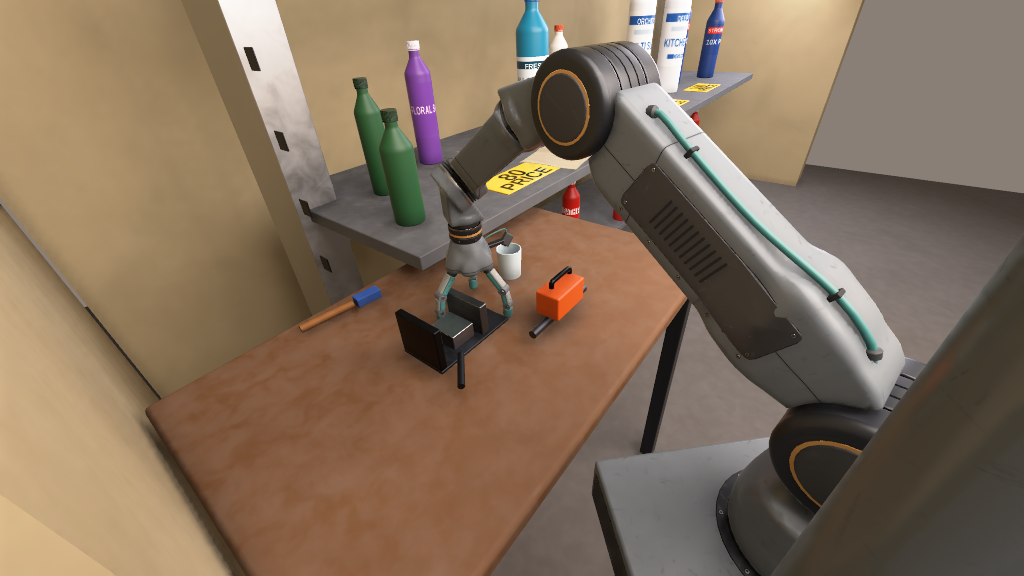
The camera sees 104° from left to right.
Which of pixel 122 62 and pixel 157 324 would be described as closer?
pixel 122 62

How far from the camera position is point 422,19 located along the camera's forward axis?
1820 mm

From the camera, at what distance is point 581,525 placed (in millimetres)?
1214

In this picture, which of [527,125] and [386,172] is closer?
[527,125]

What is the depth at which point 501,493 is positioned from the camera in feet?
1.68

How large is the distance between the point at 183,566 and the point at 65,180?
138.3cm

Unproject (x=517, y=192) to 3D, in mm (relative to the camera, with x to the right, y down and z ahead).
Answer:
(15, -268, 1136)

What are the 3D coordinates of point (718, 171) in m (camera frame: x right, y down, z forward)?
(0.178, -0.101, 0.349)

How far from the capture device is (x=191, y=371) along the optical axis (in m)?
1.54

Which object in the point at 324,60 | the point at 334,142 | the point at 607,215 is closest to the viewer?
the point at 324,60

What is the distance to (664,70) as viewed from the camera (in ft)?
7.11

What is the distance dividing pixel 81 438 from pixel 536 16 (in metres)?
1.44

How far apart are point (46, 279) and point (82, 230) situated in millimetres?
480

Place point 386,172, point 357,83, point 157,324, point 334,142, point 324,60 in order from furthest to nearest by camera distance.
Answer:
1. point 334,142
2. point 324,60
3. point 157,324
4. point 357,83
5. point 386,172

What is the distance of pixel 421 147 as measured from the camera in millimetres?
1346

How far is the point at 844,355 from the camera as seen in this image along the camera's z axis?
0.964 ft

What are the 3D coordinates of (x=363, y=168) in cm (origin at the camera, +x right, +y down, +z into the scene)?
(-50.8, -40.9, 138.5)

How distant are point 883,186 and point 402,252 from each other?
13.008 feet

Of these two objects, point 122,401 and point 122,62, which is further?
point 122,62

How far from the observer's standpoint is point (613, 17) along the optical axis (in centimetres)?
303.8

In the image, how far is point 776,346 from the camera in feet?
1.07

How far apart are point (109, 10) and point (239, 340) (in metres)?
1.11

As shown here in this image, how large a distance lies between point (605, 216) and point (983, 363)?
6.917 ft
